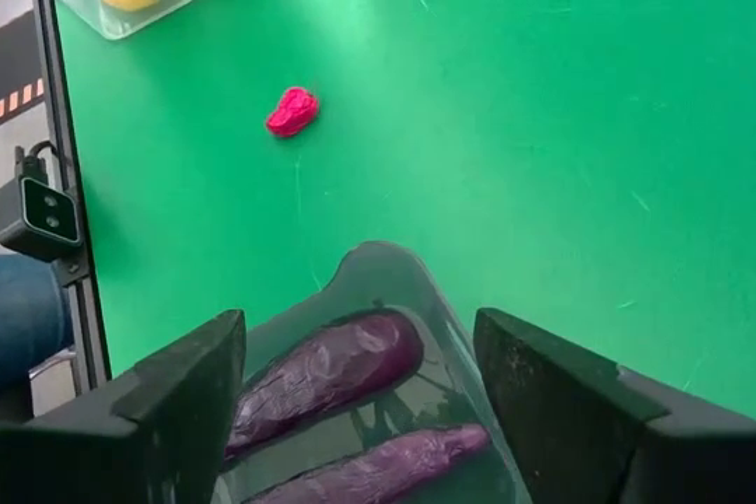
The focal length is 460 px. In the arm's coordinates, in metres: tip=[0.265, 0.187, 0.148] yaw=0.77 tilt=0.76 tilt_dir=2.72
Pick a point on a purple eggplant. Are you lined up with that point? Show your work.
Purple eggplant: pixel (360, 356)
Going straight down, the gripper lands at: (444, 374)
Error right in the image: about -0.040 m
Error up in the image: about 0.009 m
Image right, in the arm's axes = (cos(yaw), sin(yaw)) = (cos(0.77), sin(0.77)) = (0.718, 0.696)
Image up, in the arm's axes = (-sin(yaw), cos(yaw)) = (-0.696, 0.718)
Move = error right * image right + error up * image up = -0.040 * (0.718, 0.696) + 0.009 * (-0.696, 0.718) = (-0.035, -0.021) m
Target = tip + move = (0.265, 0.187) + (-0.035, -0.021) = (0.230, 0.166) m
Distance to move = sqrt((-0.035)^2 + (-0.021)^2) = 0.041 m
Lined up (within 0.02 m)? 0.041 >= 0.02, so no
